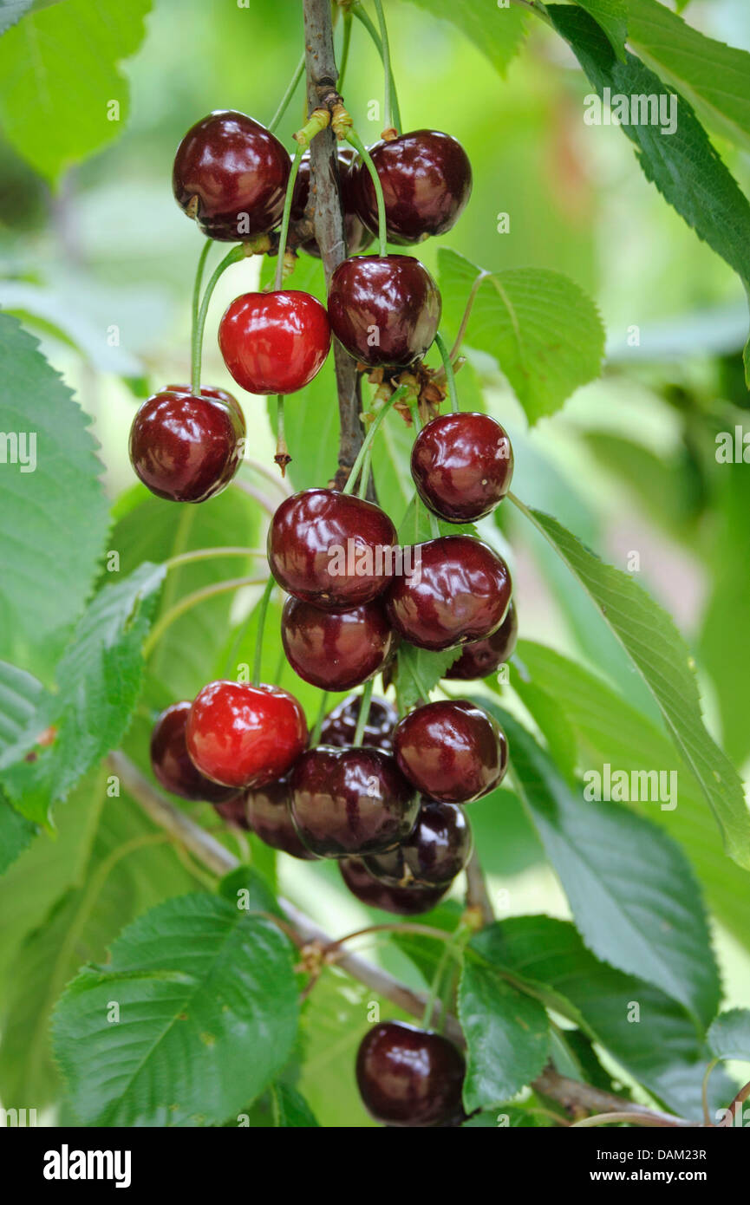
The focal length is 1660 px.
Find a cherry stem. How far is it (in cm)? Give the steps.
Pixel: (376, 187)
Endpoints: (354, 130), (386, 254)
Size in pixels = sqrt((386 - 354)**2 + (254 - 130)**2) = 128 px
Physical size ~ 2.3 cm
Depth = focal length * physical size / size in pixels = 1660 * 2.3 / 128 = 29.8 cm
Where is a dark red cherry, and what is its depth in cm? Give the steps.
Pixel: (332, 549)
Endpoints: (269, 528), (392, 570)
Size in pixels = sqrt((392 - 269)**2 + (570 - 528)**2) = 130 px
Physical size ~ 2.2 cm
Depth = focal length * physical size / size in pixels = 1660 * 2.2 / 130 = 28.1 cm
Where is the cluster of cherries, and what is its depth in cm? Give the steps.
Pixel: (348, 589)
Endpoints: (304, 163), (398, 1124)
Size in pixels = sqrt((398 - 304)**2 + (1124 - 163)**2) = 966 px
Physical size ~ 17.6 cm
Depth = focal length * physical size / size in pixels = 1660 * 17.6 / 966 = 30.2 cm
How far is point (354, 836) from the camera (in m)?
0.31
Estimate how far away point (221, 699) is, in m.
0.32
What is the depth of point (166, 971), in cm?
35.5
